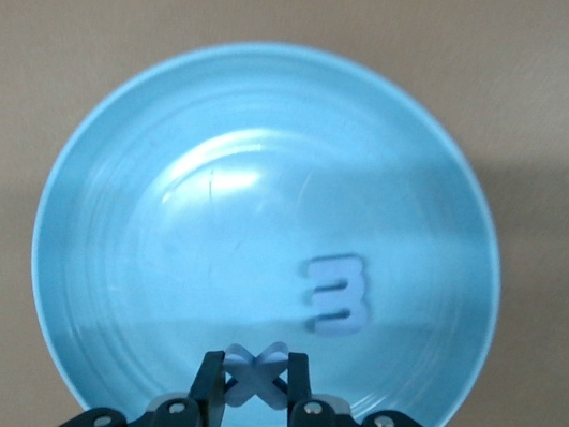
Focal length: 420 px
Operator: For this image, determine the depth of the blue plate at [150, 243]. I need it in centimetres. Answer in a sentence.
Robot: The image puts the blue plate at [150, 243] at a depth of 19.7cm.
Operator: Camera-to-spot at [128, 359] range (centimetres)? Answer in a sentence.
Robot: The spot at [128, 359] is at a depth of 20.4cm.
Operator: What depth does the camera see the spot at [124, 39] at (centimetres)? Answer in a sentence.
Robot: Relative to the camera, the spot at [124, 39] sits at a depth of 19.2cm.
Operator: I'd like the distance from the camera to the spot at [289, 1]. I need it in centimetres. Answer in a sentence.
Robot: The spot at [289, 1] sits 18.4cm from the camera.
